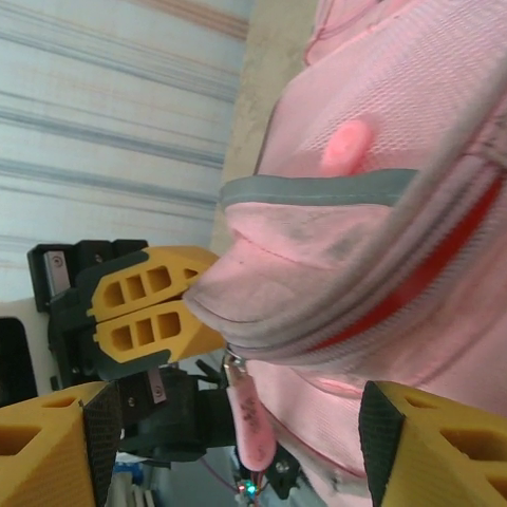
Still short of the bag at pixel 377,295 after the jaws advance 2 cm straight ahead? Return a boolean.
False
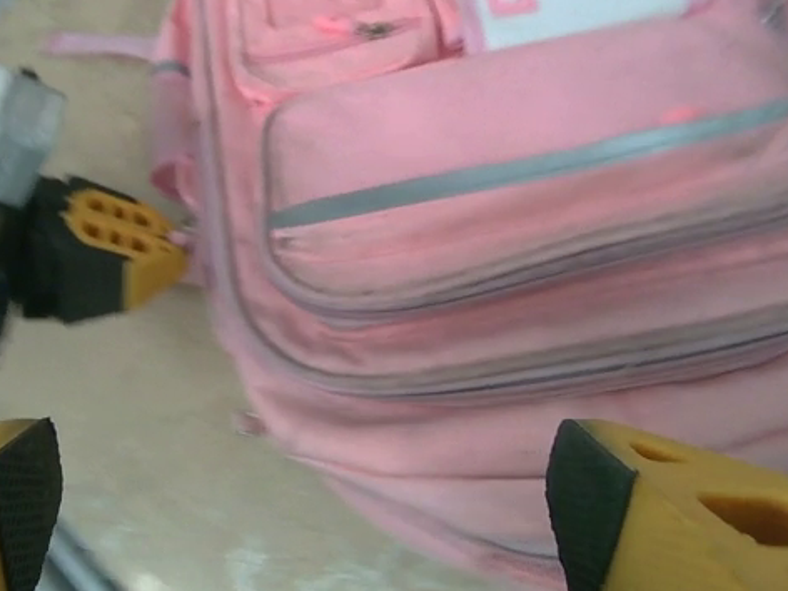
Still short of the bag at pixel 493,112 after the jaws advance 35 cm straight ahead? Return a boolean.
False
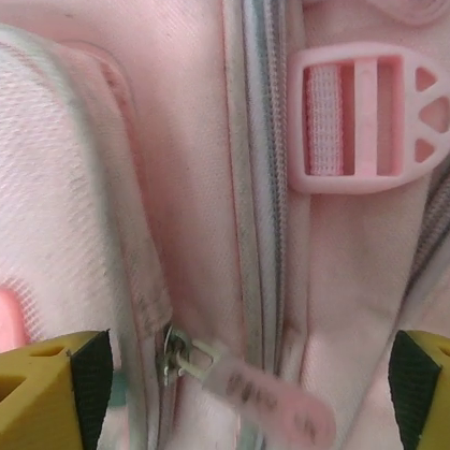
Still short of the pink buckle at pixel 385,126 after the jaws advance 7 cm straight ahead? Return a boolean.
False
